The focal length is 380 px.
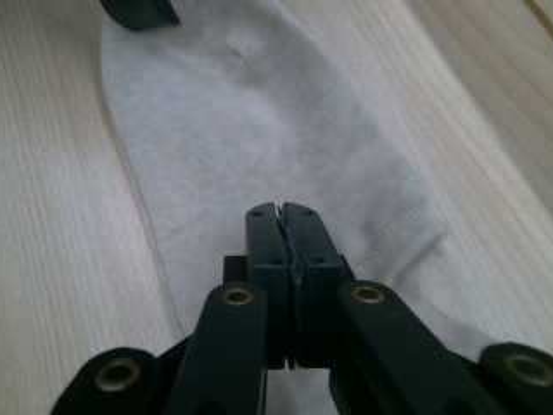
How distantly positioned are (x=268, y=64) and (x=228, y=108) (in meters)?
0.02

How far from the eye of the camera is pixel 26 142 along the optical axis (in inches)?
5.22

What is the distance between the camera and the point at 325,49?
15.0 cm

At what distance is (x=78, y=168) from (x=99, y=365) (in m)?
0.10

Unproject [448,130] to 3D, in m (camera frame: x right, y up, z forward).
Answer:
(0.062, 0.028, 0.141)

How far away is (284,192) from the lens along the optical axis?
0.13m

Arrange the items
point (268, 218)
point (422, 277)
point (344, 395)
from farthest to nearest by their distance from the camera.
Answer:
point (422, 277)
point (268, 218)
point (344, 395)

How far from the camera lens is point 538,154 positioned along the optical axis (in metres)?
0.14

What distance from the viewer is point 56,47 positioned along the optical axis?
14.6 centimetres

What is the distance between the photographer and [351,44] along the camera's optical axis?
151 mm

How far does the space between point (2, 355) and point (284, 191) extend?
0.345 feet

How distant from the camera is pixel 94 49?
14.6 cm

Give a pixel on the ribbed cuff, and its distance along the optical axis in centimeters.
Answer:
(400, 234), 12.9 centimeters

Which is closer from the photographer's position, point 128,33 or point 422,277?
point 422,277

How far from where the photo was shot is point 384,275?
12.4 centimetres

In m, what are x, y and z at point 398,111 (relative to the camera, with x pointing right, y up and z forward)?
(0.045, 0.035, 0.143)

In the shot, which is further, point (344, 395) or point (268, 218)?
point (268, 218)

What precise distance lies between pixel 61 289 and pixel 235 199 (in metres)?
0.07

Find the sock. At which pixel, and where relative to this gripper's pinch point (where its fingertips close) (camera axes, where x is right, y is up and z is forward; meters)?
(253, 130), offset (-0.008, 0.035, 0.025)
